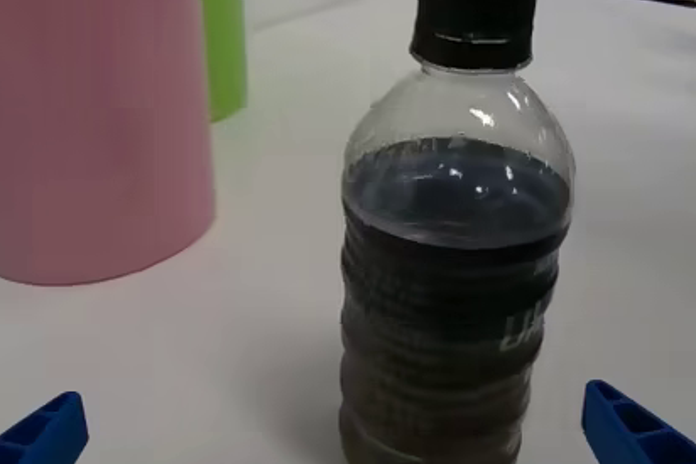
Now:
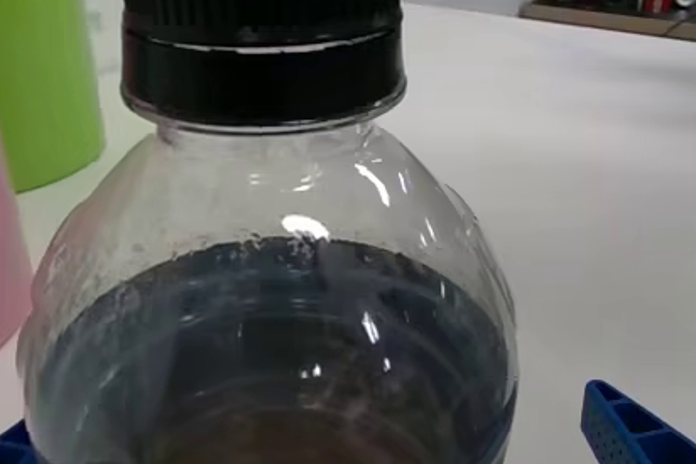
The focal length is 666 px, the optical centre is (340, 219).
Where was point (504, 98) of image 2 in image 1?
[584, 68]
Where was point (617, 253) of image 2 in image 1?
[668, 197]
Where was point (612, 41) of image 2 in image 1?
[692, 18]
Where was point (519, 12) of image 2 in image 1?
out of view
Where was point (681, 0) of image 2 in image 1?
out of view
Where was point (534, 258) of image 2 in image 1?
[599, 197]
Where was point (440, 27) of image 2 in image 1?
hidden
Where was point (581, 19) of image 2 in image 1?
out of view
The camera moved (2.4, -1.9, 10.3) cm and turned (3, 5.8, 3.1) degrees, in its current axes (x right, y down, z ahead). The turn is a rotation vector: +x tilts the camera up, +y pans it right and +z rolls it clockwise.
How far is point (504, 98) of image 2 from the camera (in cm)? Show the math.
Match in image 1: (584, 68)
Lens distortion: small
Without the rotation = (584, 68) rotated by (-3, -5.8, -3.1) degrees = (501, 98)
Shift in x = 501 - 504 = -3 px, too small to triangulate
Depth by eye: about 56.7 cm
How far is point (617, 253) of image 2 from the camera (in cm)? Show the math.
Match in image 1: (668, 197)
Lens distortion: small
Without the rotation = (668, 197) rotated by (-3, -5.8, -3.1) degrees = (587, 217)
Shift in y = 217 - 253 = -36 px
Pixels from centre = 217 - 219 = -2 px
Depth = (focal length * move down - pixels from centre * move ahead) / shift = (666 * (-1.9) - (-2) * 10.3) / (-36) = (-1265.4 - (-20.6)) / (-36) = -1244.8 / (-36) = 34.6 cm
